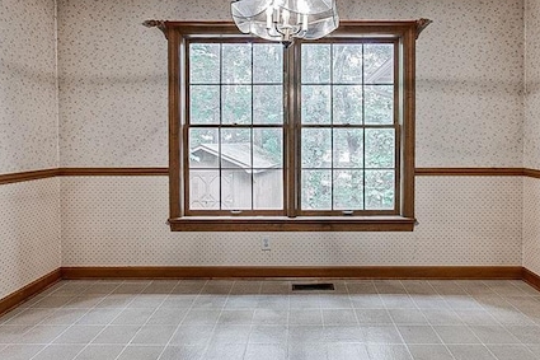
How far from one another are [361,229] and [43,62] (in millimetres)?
3154

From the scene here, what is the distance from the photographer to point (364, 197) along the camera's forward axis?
14.9ft

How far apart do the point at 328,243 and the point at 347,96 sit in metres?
1.38

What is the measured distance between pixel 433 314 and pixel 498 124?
6.32ft

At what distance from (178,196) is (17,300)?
4.99ft

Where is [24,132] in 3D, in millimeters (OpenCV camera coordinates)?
(-1972, -378, 3942)

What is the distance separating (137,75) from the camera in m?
4.43

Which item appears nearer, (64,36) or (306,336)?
(306,336)

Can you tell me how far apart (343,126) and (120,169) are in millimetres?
2099

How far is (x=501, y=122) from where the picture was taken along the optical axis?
437cm

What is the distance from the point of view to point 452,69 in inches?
171

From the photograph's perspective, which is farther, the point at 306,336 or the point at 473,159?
the point at 473,159

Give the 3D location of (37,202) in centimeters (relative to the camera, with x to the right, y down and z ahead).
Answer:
(-195, 19, 412)

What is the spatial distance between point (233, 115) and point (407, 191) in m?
1.75

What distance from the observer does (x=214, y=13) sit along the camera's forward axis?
4359mm

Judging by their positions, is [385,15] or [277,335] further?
[385,15]

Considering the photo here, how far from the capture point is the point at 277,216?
4.53 m

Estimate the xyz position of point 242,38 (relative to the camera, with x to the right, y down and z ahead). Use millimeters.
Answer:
(-256, -1296, 4462)

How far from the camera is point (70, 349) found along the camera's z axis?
3.00 metres

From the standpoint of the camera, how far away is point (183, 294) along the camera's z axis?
4.05 metres

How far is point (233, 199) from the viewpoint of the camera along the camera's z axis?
4586 mm
